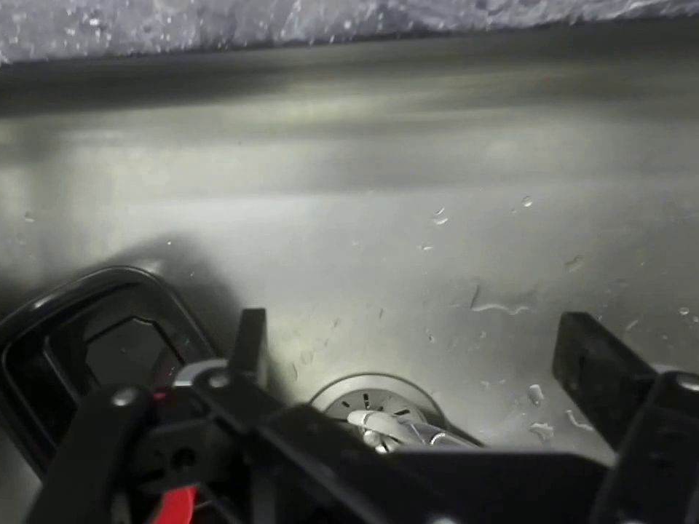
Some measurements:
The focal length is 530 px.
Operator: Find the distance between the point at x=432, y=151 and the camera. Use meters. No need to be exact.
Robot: 0.34 m.
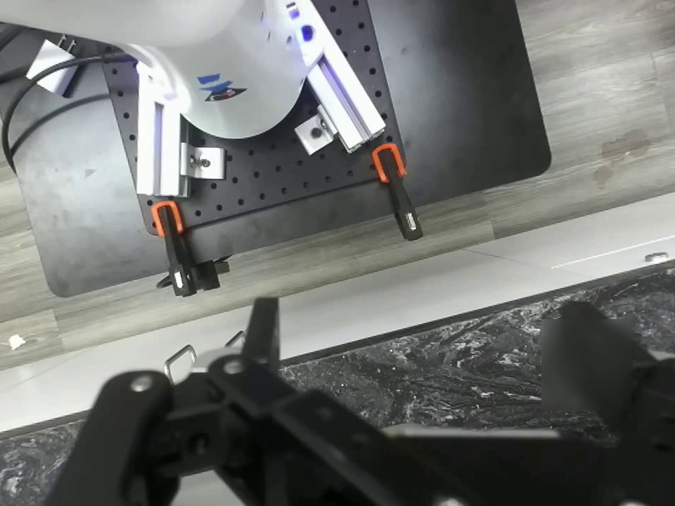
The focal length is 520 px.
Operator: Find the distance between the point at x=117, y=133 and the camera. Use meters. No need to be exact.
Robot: 0.59 m.
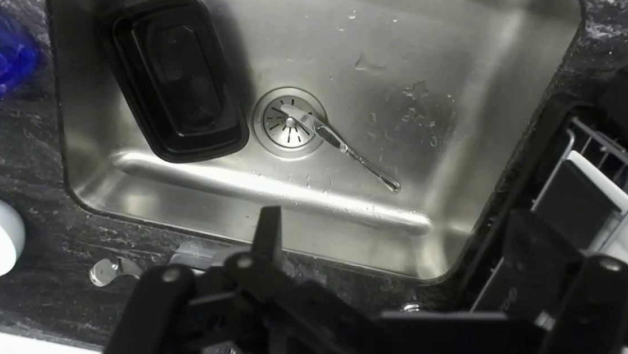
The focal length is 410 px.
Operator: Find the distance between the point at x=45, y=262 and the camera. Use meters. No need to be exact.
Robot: 0.63 m.
